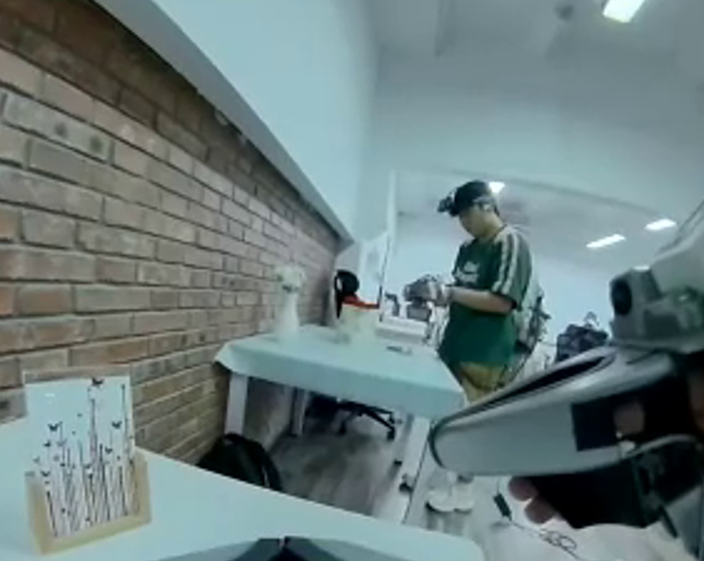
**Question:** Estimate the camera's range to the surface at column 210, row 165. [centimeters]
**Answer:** Approximately 103.6 centimeters

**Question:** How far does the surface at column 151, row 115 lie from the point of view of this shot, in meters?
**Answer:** Approximately 0.752 meters

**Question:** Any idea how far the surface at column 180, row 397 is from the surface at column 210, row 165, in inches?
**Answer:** Approximately 26.9 inches

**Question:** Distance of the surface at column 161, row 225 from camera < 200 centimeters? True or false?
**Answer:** True

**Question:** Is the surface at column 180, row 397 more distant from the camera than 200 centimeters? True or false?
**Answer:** False

